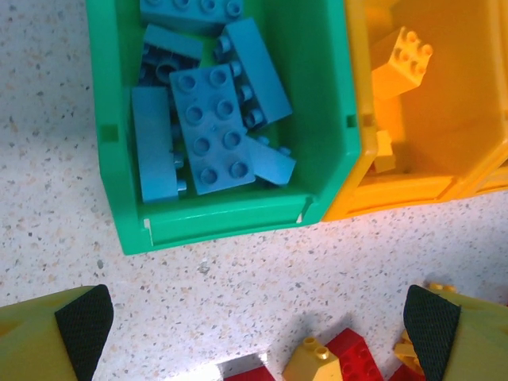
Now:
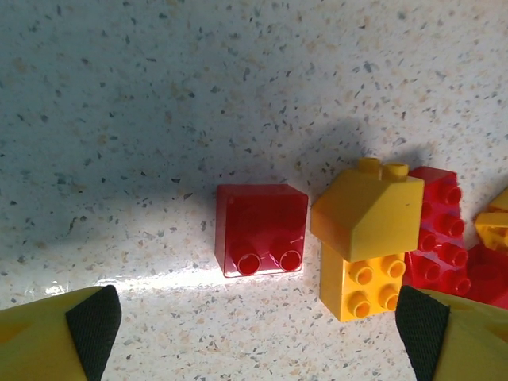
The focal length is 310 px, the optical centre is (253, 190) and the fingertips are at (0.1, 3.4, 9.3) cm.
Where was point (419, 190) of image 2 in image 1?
[337, 365]
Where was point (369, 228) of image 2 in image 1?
out of view
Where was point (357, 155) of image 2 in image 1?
[303, 334]
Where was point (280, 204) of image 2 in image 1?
out of view
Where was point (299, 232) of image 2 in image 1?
out of view
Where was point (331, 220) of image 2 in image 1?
out of view
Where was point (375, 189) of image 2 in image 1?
[312, 369]
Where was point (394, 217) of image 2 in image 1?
out of view
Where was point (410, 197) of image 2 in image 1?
[333, 370]
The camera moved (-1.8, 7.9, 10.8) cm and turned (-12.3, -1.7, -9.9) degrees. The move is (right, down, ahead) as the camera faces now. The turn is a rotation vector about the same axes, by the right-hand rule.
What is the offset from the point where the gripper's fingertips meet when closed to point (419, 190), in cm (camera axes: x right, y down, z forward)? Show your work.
Match in image 1: (337, 365)
Lens distortion: small
With the camera's turn undone = (337, 365) rotated by (12.3, 1.7, 9.9) degrees = (315, 298)
Shift in y = 298 − 190 = 108 px
Pixels from centre = 298 − 190 = 108 px
Depth = (focal length × move down − pixels from centre × move ahead) / shift = (310 × 7.9 − 108 × 10.8) / 108 = (2449 − 1166.4) / 108 = 1282.6 / 108 = 11.9 cm
Right of the camera = (x − centre x) × depth / focal length = (419 − 253) × 11.9 / 310 = 6.4 cm
Down from the camera = (y − centre y) × depth / focal length = (190 − 190) × 11.9 / 310 = 0.0 cm
Offset = (right, down, depth) − fingertips = (6.4, 0.0, 11.9) − (0.1, 3.4, 9.3) = (6.3, -3.4, 2.6) cm
Between the fingers? no
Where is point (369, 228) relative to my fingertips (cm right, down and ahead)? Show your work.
Match in image 1: out of view, so can't triangulate
Depth ≈ 11.3 cm
Right of the camera = (x − centre x) × depth / focal length = (369 − 253) × 11.3 / 310 = 4.2 cm
Down from the camera = (y − centre y) × depth / focal length = (228 − 190) × 11.3 / 310 = 1.4 cm
Offset = (right, down, depth) − fingertips = (4.2, 1.4, 11.3) − (0.1, 3.4, 9.3) = (4.1, -2.0, 2.0) cm
Between the fingers? no
